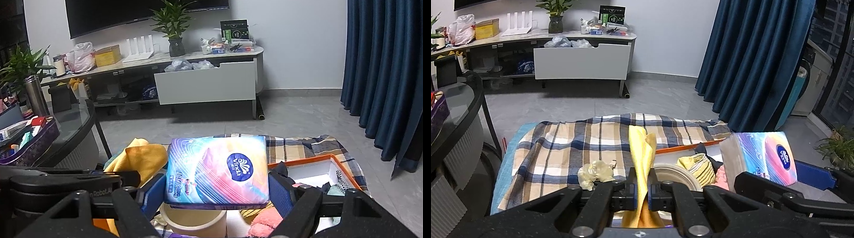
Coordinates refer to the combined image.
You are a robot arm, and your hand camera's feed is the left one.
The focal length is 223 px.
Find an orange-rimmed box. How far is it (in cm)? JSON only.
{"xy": [315, 167], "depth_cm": 40.5}
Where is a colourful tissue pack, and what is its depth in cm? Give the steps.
Pixel: (217, 171)
Opposite edges: (166, 175), (268, 171)
Apparent size = √((268 - 166)² + (175 - 171)²) = 102 px
True size ≈ 6.4 cm
Depth = focal length · true size / apparent size = 223 · 6.4 / 102 = 14.0 cm
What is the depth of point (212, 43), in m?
1.404
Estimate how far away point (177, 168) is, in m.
0.138
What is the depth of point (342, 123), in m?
1.333
